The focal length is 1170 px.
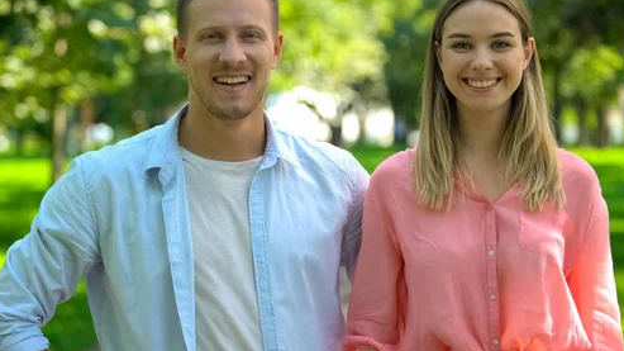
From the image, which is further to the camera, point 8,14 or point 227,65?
point 8,14

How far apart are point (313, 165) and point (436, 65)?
504 mm

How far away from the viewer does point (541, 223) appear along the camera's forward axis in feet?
11.2

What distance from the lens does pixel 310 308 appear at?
3.52 metres

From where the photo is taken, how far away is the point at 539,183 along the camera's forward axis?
3434 mm

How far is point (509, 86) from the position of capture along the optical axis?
3.53m

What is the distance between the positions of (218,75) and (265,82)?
0.52 feet

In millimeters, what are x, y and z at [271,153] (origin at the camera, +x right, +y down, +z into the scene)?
(-123, -65, 3568)

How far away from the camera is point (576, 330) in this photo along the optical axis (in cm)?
339

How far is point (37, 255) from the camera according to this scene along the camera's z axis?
3384mm

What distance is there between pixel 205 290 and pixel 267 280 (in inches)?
7.2

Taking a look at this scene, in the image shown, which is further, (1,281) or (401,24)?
(401,24)

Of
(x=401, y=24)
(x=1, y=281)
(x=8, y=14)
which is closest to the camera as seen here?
(x=1, y=281)

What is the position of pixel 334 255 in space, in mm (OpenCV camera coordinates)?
(70, 244, 3601)

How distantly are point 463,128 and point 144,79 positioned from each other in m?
23.1

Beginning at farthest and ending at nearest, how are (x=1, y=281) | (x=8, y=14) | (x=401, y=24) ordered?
(x=401, y=24) → (x=8, y=14) → (x=1, y=281)

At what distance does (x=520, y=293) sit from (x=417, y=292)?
0.30 meters

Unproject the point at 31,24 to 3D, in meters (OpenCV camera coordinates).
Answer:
(-2.45, -1.31, 10.22)

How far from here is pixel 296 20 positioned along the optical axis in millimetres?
22575

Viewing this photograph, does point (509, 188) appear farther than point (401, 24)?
No

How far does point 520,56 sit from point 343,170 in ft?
2.16

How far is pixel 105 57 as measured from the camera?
38.9 feet

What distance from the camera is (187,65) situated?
3.53m
